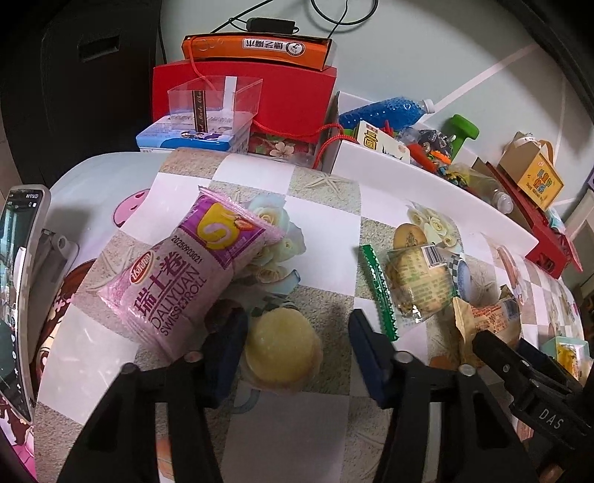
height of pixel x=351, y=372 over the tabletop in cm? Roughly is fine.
Its height is 0 cm.
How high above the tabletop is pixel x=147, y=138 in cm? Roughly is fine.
Its height is 0 cm.
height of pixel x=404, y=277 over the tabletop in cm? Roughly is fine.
Its height is 2 cm.
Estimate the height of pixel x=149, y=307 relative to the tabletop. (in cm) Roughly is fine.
Its height is 3 cm.
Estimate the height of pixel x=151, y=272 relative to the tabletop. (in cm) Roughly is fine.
It's 4 cm up.
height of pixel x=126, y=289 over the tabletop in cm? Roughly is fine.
It's 3 cm up.
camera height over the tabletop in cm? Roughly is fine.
The camera is at 13 cm.
